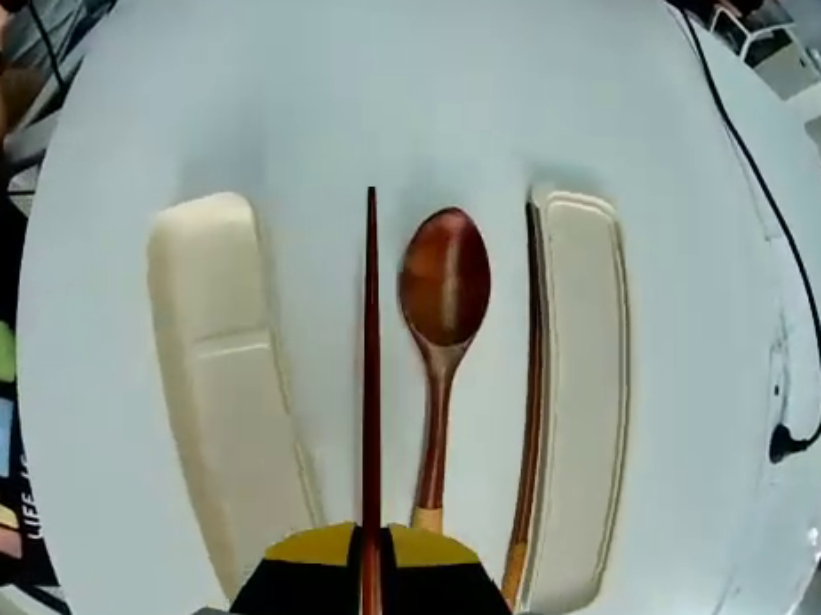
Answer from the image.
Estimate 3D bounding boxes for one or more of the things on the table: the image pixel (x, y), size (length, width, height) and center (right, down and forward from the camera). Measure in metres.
1. brown wooden spoon: [445, 276], [0.141, 0.037, 0.017], [0.014, 0.029, 0.154] m

